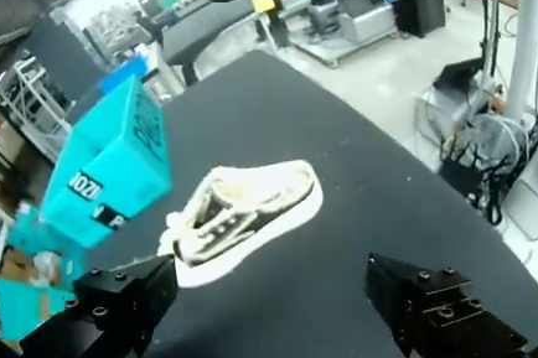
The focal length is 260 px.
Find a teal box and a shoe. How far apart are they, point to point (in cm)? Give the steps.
Teal box: pixel (112, 172), depth ≈ 42.6 cm
Shoe: pixel (239, 209), depth ≈ 29.2 cm
Difference in the image plane ≈ 26.3 cm
Depth difference = 42.6 − 29.2 = 13.4 cm
Distance = √(difference in the image plane² + depth difference²) = √(26.3² + 13.4²) = 29.5 cm
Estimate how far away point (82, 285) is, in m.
0.061
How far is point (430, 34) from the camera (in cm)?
172.2
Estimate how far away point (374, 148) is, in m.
0.385
